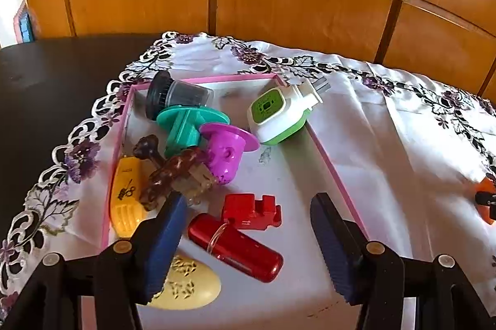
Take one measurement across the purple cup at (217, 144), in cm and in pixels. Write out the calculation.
Real span ≈ 4.8 cm
Edge pixels: (199, 130), (240, 162)
Span in pixels = sqrt((240 - 199)^2 + (162 - 130)^2) = 52 px
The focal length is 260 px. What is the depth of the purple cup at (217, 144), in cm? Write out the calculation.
Depth = focal length * real span / span in pixels = 260 * 4.8 / 52 = 24.0 cm
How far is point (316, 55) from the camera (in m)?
0.467
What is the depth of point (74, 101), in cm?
32.0
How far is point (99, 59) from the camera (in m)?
0.413
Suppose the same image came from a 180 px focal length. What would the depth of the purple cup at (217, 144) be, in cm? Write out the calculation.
Depth = focal length * real span / span in pixels = 180 * 4.8 / 52 = 16.6 cm
